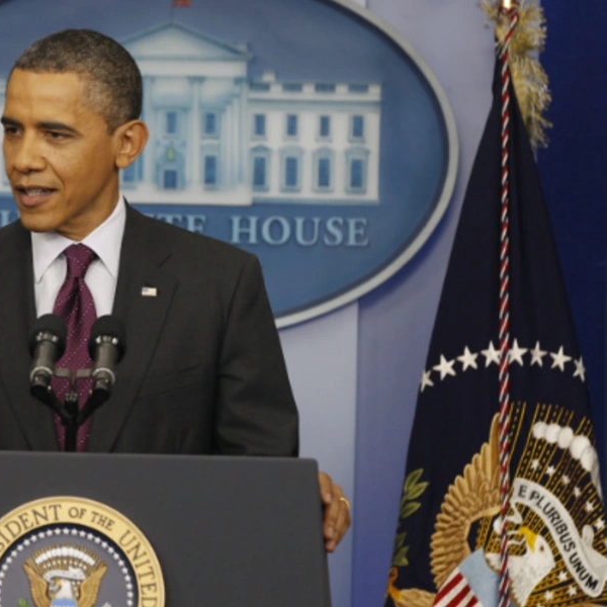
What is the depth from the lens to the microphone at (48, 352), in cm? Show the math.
Edges: (54, 314), (43, 389)
Actual span across the line of sight ≈ 6.7 cm
Span in the image = sqrt((54 - 43)^2 + (389 - 314)^2) = 76 px
Focal length ≈ 5230 px
Depth = focal length * actual span / span in the image = 5230 * 6.7 / 76 = 461.1 cm
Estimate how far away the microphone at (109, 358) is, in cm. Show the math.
Edges: (106, 315), (106, 391)
Actual span across the line of sight ≈ 6.7 cm
Span in the image = 391 - 315 = 76 px
Depth = focal length * actual span / span in the image = 5230 * 6.7 / 76 = 461.1 cm
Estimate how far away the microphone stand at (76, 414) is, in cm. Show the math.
Edges: (33, 370), (76, 451)
Actual span across the line of sight ≈ 7.9 cm
Span in the image = sqrt((76 - 33)^2 + (451 - 370)^2) = 92 px
Depth = focal length * actual span / span in the image = 5230 * 7.9 / 92 = 449.1 cm
